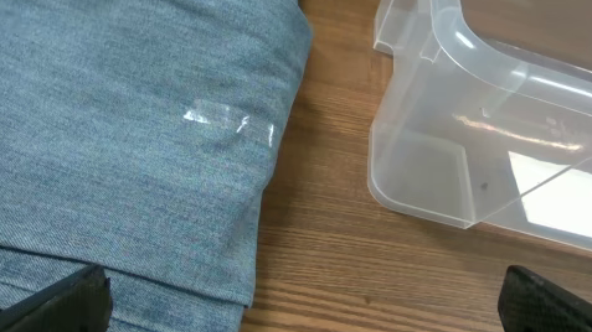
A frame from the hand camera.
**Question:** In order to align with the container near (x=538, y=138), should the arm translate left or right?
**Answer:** Right

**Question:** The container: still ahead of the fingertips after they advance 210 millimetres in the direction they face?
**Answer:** No

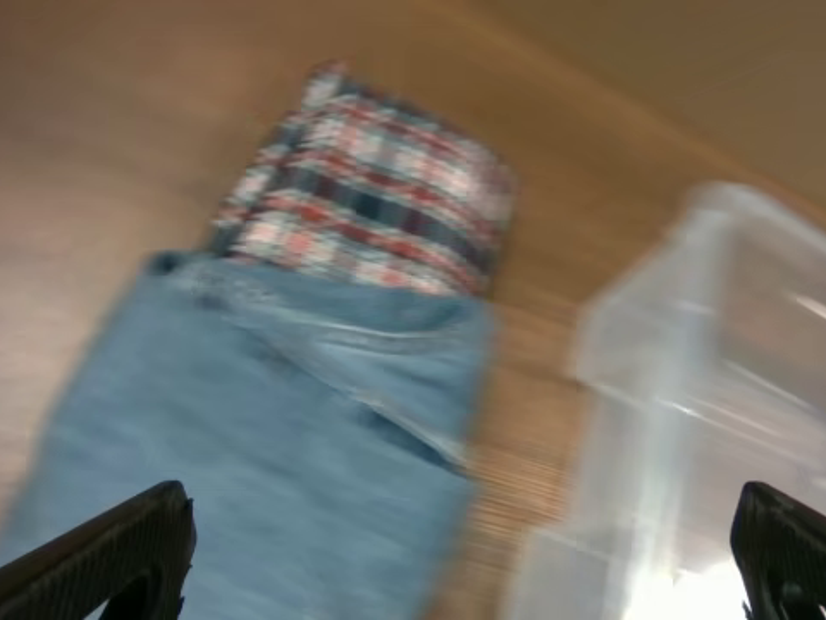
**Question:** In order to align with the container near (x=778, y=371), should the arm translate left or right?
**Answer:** Right

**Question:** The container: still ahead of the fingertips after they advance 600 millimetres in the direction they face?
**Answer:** No

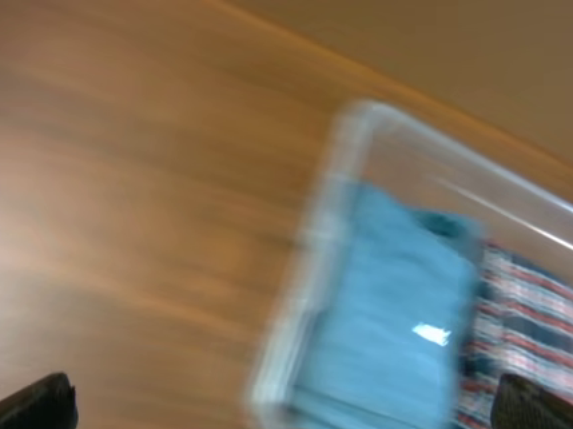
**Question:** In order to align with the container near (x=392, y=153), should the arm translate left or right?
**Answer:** Right

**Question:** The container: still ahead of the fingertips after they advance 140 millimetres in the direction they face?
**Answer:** Yes

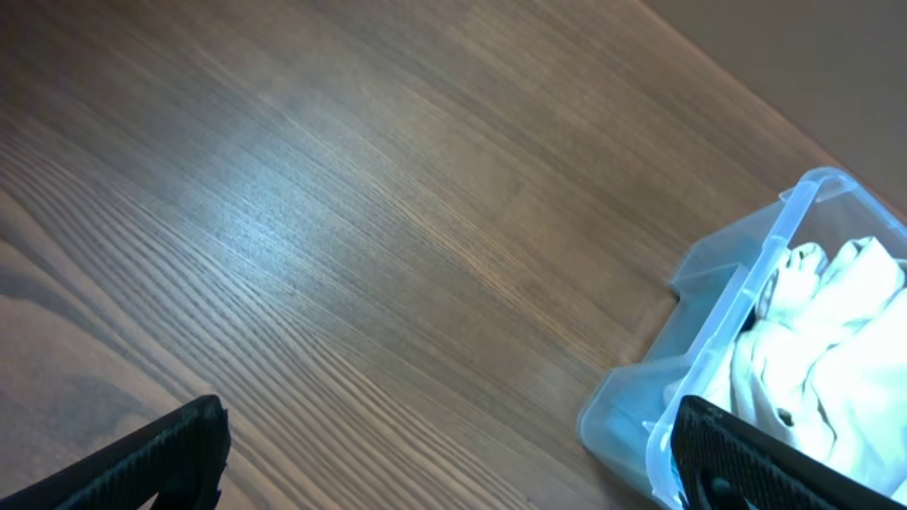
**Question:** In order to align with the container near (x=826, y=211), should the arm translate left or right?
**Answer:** Right

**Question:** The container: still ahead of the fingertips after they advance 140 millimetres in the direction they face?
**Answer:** Yes

